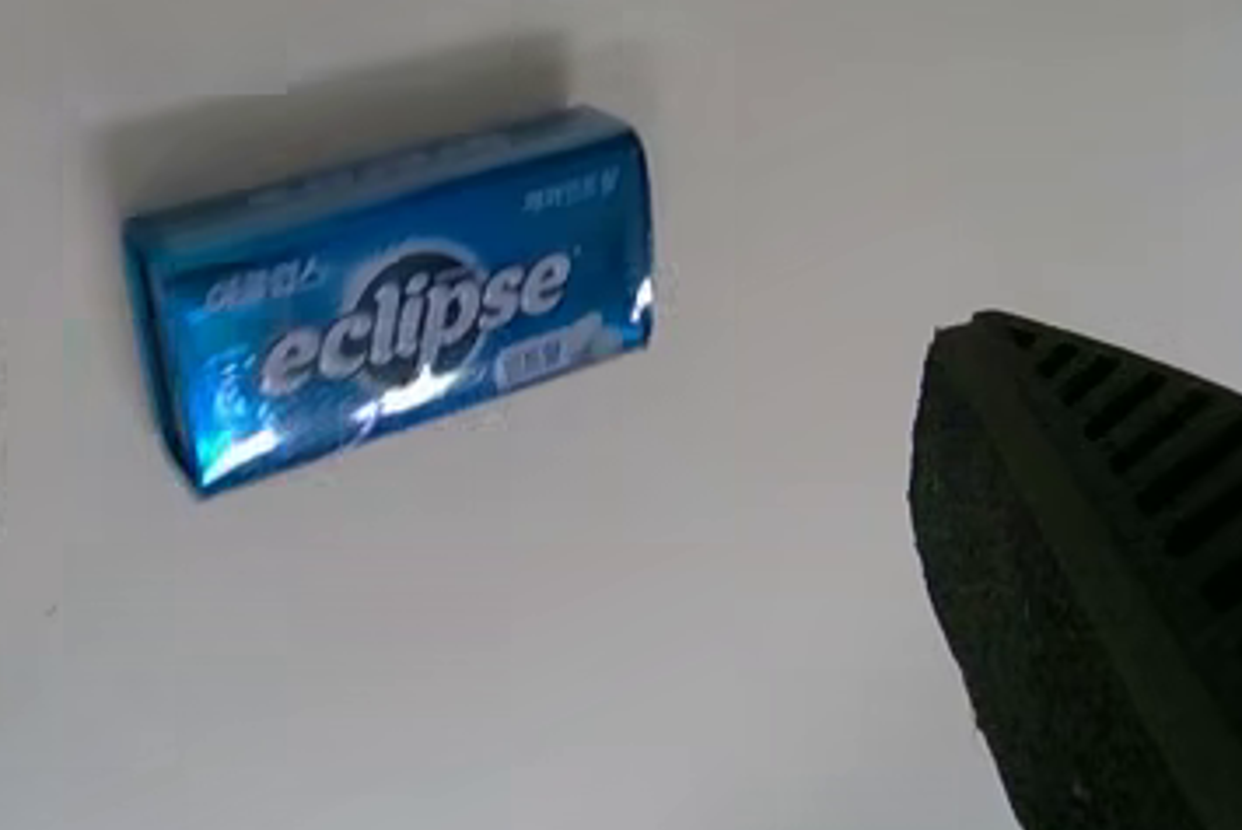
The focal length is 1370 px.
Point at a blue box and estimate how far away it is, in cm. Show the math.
Location: (393, 299)
Opposite edges: (370, 164), (432, 419)
Size in the image = sqrt((432 - 370)**2 + (419 - 164)**2) = 262 px
Actual size ~ 3.6 cm
Depth = focal length * actual size / size in the image = 1370 * 3.6 / 262 = 18.8 cm
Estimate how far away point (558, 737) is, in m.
0.27
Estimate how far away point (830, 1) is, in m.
0.23
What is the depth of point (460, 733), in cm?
25.1
